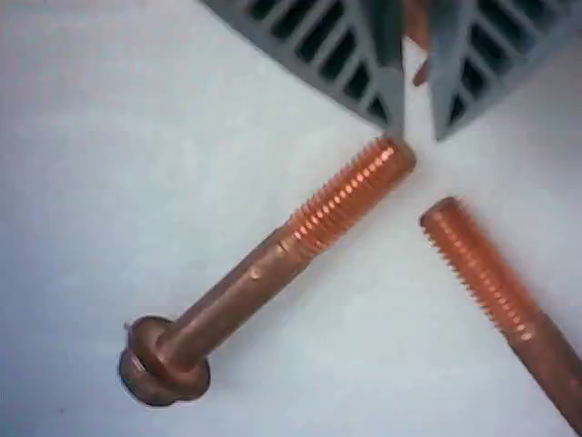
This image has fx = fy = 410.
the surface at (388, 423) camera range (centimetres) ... 15.1
